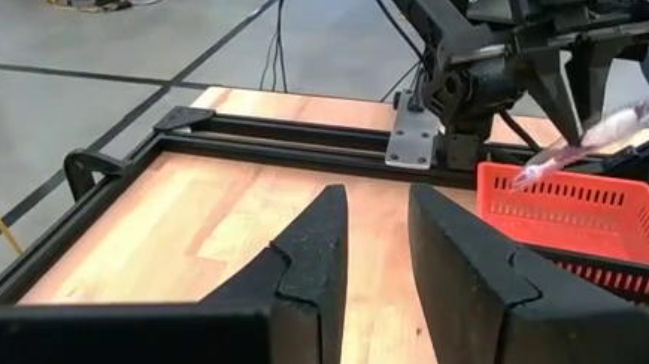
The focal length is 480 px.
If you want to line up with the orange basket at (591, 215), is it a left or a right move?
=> right
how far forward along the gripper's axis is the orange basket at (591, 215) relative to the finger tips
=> 29.9 cm
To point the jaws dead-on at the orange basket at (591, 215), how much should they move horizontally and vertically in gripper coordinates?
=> right by 23.7 cm; down by 18.7 cm
